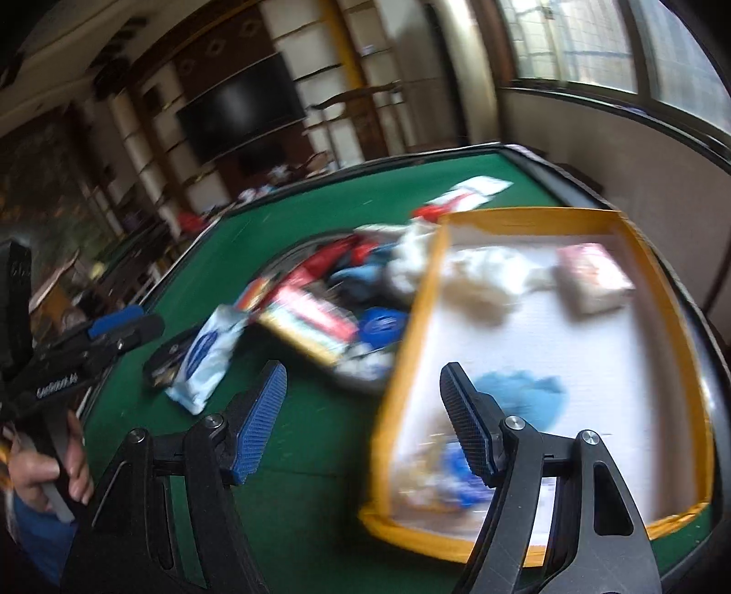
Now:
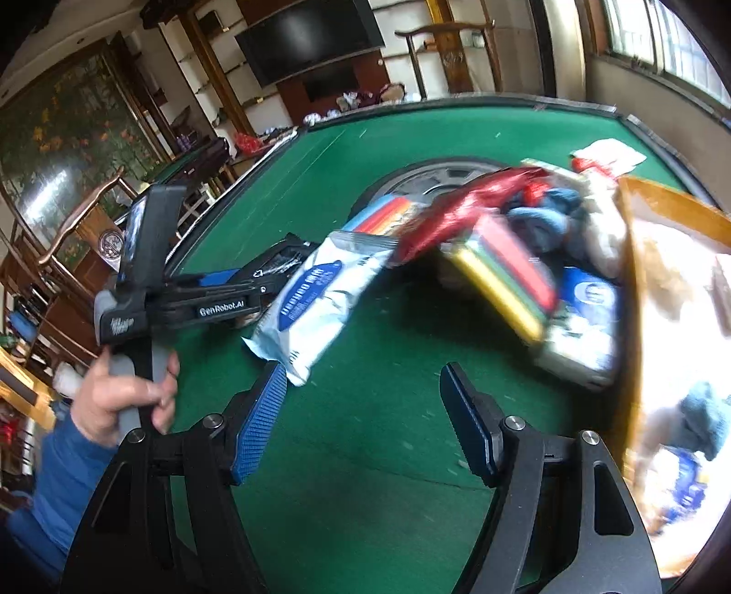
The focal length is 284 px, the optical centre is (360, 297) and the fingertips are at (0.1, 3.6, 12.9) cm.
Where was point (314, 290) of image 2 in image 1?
[203, 351]
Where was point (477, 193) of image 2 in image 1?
[304, 267]
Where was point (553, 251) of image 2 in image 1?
[374, 296]
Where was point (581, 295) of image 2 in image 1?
[368, 329]
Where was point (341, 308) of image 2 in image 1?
[220, 361]
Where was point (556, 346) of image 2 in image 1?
[342, 368]
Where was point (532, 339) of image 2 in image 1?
[329, 366]
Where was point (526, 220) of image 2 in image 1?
[343, 279]
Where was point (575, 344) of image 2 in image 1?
[357, 365]
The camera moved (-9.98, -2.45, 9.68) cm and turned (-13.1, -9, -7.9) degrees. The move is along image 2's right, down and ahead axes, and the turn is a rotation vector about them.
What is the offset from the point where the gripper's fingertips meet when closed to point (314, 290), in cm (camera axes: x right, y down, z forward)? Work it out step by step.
Match in image 1: (203, 351)
Lens distortion: too large to triangulate
Depth by eye ≈ 22.2 cm
Right of the camera = (x - centre x) × depth / focal length = (314 - 360) × 22.2 / 284 = -3.6 cm
Down from the camera = (y - centre y) × depth / focal length = (290 - 297) × 22.2 / 284 = -0.5 cm
Offset = (right, down, depth) - fingertips = (-3.6, -0.5, 22.2) - (0.1, 3.6, 12.9) = (-3.7, -4.1, 9.3) cm
Would closing now pinch that exact spot? no
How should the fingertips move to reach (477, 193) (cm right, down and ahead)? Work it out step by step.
Match in image 1: (304, 267)
Lens distortion: too large to triangulate
Depth by eye ≈ 20.3 cm
Right of the camera ≈ 9.3 cm
Down from the camera ≈ -8.3 cm
Offset = (right, down, depth) - fingertips = (9.3, -8.3, 20.3) - (0.1, 3.6, 12.9) = (9.2, -11.9, 7.4) cm
Would closing now pinch that exact spot? no
